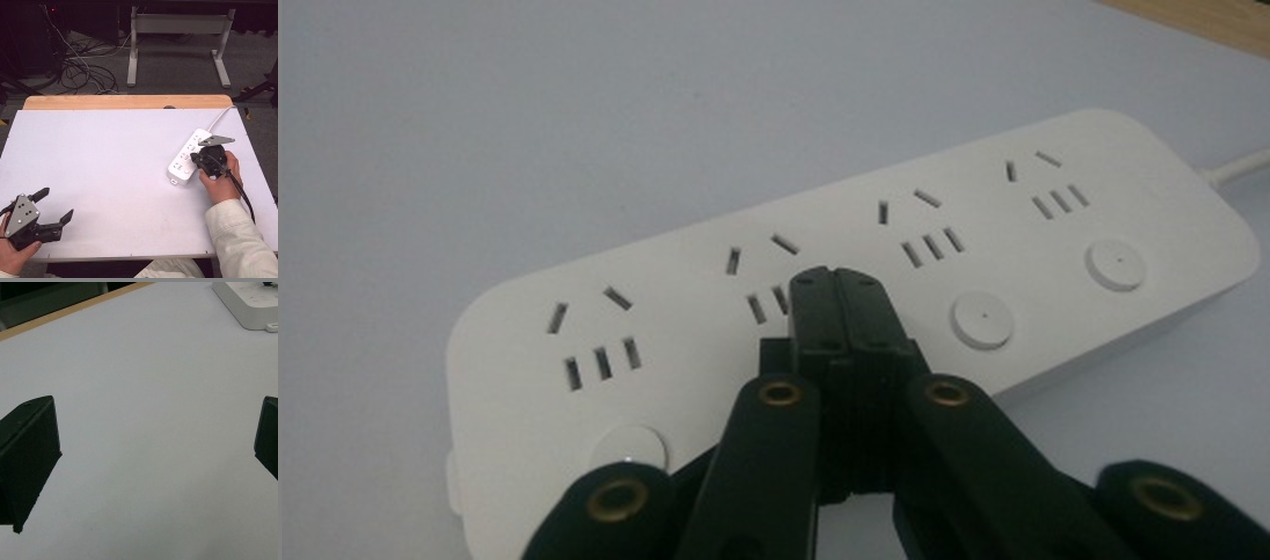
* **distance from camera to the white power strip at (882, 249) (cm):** 13
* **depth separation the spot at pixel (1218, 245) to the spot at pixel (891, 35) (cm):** 9
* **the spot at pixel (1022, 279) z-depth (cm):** 13
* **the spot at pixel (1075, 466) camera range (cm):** 13
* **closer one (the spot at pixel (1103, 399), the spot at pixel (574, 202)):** spot at pixel (1103, 399)
